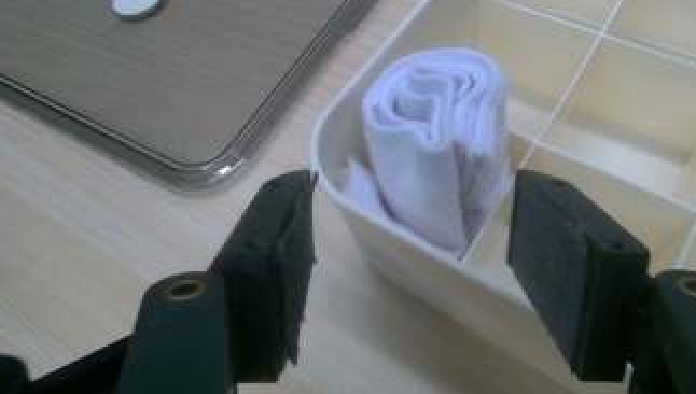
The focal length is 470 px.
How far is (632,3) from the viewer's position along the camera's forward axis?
236mm

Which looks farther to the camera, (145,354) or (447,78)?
(447,78)

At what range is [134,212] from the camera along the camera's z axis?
9.60 inches

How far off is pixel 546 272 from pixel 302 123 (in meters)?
0.185

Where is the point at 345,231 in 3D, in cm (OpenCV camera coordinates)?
(-0.1, 1.6, 22.0)

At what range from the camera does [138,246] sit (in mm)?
235

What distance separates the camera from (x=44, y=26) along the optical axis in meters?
0.323

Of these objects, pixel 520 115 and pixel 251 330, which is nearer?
pixel 251 330

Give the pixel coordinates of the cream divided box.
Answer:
(388, 240)

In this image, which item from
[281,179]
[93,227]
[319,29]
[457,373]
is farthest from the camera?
[319,29]

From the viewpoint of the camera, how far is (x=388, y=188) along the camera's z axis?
15.7cm

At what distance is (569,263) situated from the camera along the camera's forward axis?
0.076m

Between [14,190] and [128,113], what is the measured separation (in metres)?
0.072

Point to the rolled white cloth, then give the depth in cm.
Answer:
(442, 147), 13.8 cm

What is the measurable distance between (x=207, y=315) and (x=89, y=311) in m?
0.193

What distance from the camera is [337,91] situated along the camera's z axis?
25.7 centimetres

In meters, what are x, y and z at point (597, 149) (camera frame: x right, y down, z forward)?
(0.119, -0.023, 0.217)

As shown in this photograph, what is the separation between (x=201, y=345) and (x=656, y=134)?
22.9 cm

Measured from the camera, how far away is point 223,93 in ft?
0.880
